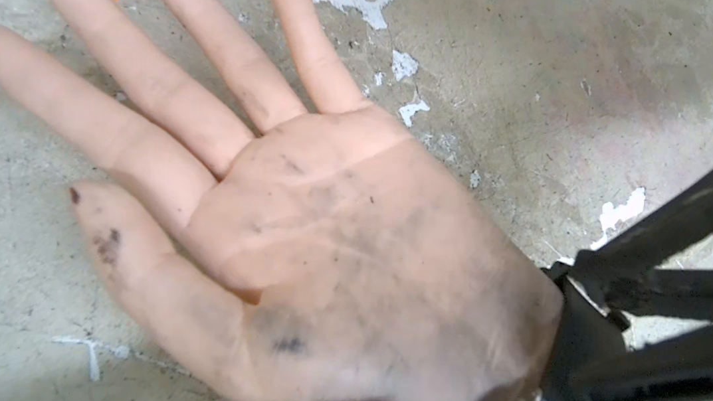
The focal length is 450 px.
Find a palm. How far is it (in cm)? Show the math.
Position in the image: (356, 302)
Edge pixels: (129, 313), (384, 111)
Size in pixels = √((384 − 129)² + (313 − 111)²) = 325 px
Real size ≈ 8.4 cm
Distance from the camera = focal length × real size ÷ size in pixels = 450 × 8.4 ÷ 325 = 11.6 cm
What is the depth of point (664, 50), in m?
0.296
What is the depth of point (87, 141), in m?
0.117
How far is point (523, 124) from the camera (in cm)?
22.3
